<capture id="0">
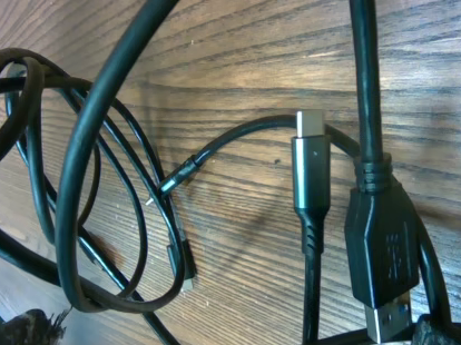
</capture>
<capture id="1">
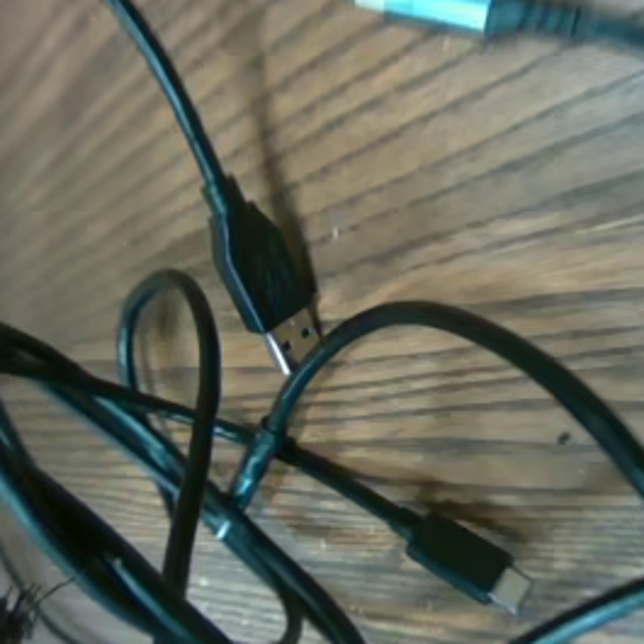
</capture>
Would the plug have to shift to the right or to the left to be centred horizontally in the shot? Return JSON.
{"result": "left"}

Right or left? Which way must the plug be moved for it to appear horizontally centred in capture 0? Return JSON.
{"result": "left"}

